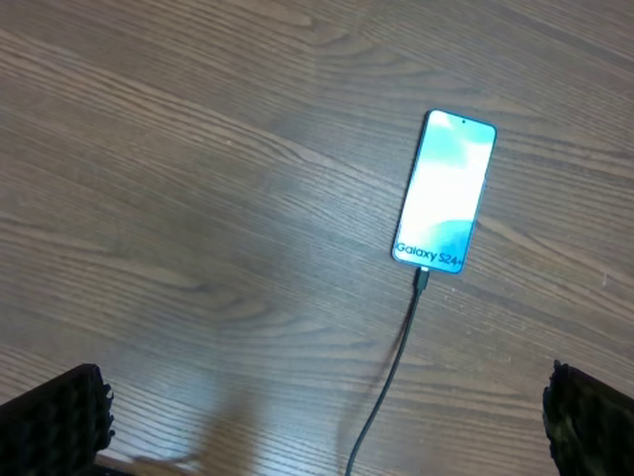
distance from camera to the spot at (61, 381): 3 in
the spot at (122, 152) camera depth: 16 in
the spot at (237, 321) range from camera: 17 in
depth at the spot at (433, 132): 17 in
